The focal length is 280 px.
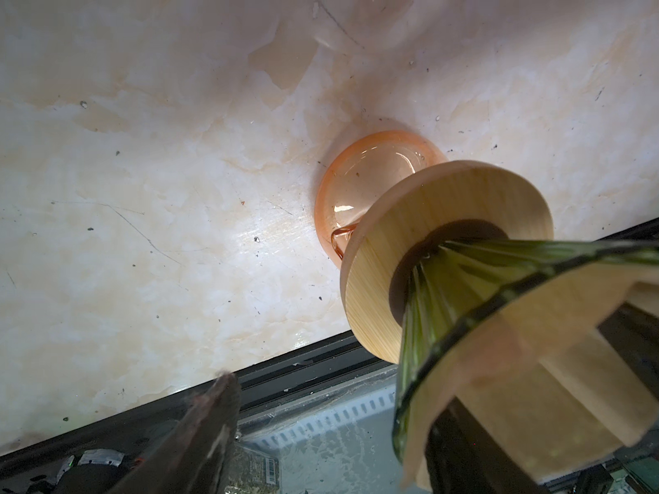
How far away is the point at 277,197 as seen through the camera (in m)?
0.199

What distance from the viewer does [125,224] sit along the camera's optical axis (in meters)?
0.190

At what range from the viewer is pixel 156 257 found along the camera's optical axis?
0.672 ft

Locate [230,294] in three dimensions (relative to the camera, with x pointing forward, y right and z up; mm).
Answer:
(231, -83, -37)

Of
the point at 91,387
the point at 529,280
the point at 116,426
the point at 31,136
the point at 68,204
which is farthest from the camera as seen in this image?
the point at 116,426

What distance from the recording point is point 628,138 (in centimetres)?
22.5

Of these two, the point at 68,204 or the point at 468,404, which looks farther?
the point at 68,204

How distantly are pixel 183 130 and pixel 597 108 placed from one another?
0.980 feet

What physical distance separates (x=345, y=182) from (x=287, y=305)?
11.4 centimetres

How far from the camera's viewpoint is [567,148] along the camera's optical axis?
22.0 centimetres

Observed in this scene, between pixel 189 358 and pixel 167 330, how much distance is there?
1.43 inches

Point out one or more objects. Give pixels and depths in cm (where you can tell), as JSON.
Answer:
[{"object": "dripper", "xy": [431, 299]}, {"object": "orange cup", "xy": [367, 179], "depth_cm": 20.0}]

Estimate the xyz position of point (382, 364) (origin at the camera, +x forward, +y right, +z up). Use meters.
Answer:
(0.303, 0.057, -0.118)

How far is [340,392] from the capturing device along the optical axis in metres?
0.308

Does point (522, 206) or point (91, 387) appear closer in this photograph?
point (522, 206)

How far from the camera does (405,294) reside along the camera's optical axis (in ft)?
0.412

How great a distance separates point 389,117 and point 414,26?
0.163ft

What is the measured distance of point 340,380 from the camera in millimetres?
302
